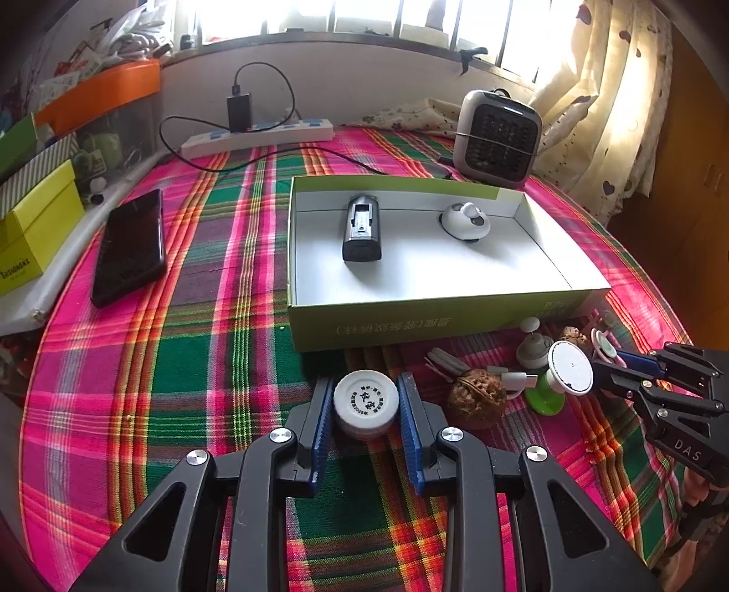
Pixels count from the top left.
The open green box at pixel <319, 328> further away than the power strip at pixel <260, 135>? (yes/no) no
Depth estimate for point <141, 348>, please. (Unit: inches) around 5.2 inches
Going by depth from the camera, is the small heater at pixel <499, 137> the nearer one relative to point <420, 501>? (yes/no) no
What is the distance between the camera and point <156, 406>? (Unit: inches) around 4.4 inches
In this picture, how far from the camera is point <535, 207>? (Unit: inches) around 9.3 inches
